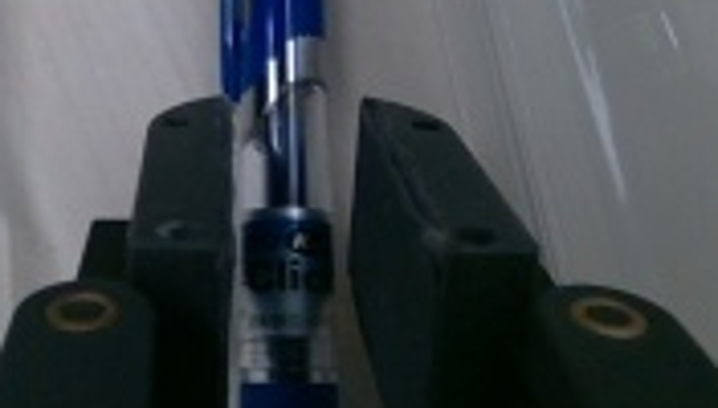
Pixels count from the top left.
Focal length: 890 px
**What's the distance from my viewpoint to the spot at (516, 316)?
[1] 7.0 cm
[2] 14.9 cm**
[1]

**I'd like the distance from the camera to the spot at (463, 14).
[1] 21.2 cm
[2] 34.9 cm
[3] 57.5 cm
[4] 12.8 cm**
[4]

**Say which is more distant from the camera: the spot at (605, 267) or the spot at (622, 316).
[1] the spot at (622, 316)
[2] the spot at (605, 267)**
[2]

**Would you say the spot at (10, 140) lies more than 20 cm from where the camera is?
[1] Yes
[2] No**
[2]

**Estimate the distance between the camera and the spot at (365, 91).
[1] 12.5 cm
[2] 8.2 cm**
[1]

